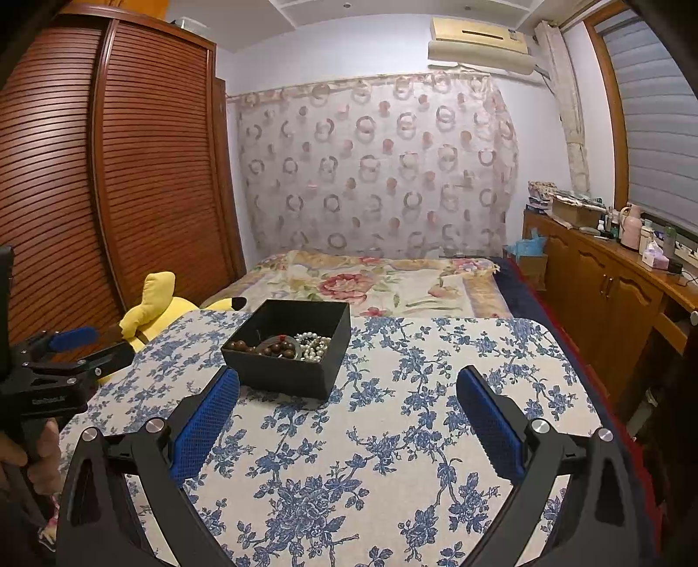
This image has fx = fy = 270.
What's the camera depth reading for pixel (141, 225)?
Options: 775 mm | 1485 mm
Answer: 775 mm
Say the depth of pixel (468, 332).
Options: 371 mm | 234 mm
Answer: 371 mm
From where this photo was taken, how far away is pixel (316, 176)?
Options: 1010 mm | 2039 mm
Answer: 2039 mm
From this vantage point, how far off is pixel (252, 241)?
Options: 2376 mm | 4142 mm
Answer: 2376 mm
